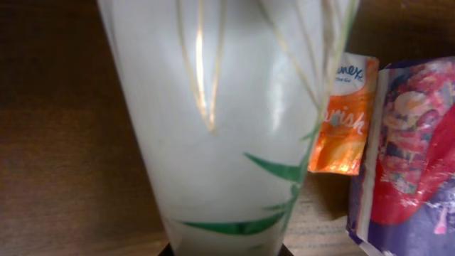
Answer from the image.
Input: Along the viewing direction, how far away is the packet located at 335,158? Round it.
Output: 14 cm
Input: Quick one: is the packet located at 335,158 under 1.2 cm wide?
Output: no
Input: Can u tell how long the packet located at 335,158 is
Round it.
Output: 7 cm
